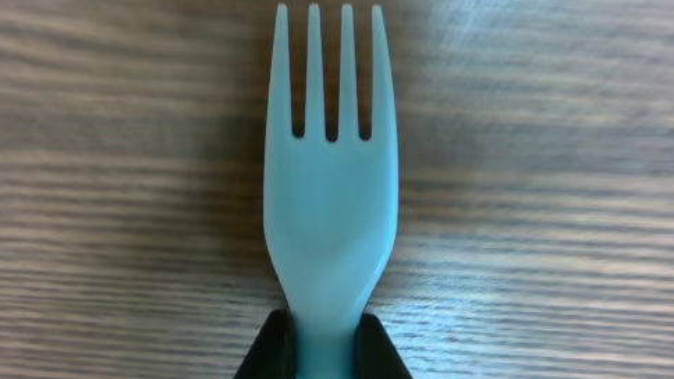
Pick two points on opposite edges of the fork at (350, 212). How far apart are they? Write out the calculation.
True size ≈ 2.5 cm
Edge pixels: (263, 212), (397, 212)
Size in the image = 397 - 263 = 134 px
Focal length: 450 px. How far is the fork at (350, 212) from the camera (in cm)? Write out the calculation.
Distance from the camera = focal length * true size / size in the image = 450 * 2.5 / 134 = 8.4 cm
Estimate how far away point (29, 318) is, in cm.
10.9
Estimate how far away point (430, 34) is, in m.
0.085
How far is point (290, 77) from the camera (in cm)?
8.7
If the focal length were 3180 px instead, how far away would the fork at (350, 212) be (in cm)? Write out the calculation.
Distance from the camera = focal length * true size / size in the image = 3180 * 2.5 / 134 = 59.3 cm
